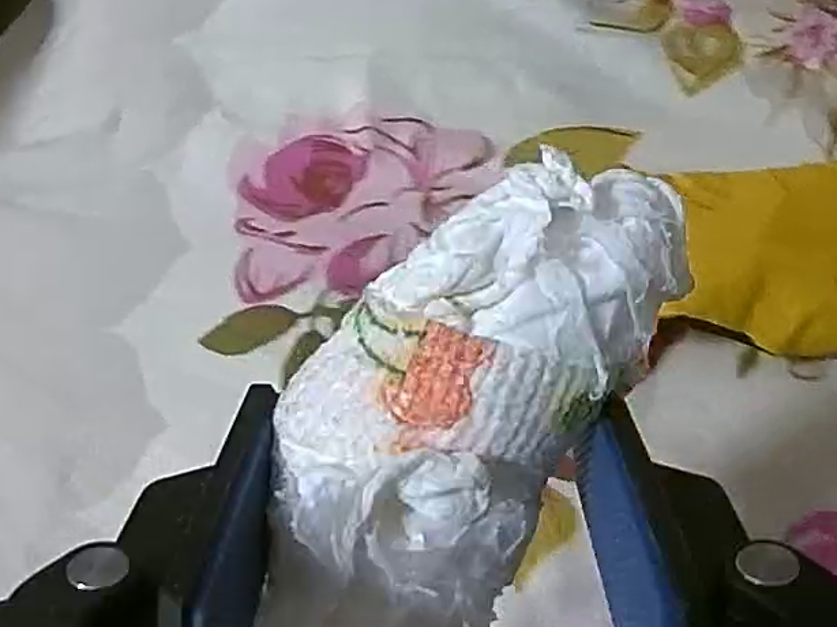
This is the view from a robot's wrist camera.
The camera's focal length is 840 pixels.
Camera-to-white tissue wad near (423, 434) range? Answer in a sentence.
=> The camera is 0.094 meters from the white tissue wad near (423, 434).
Please tell me the depth of the floral cloth near (256, 78) as seen from the camera. Answer in a sentence.
=> It's 0.301 meters away.
Does the white tissue wad near (423, 434) stretch wider than 0.07 meters?
=> no
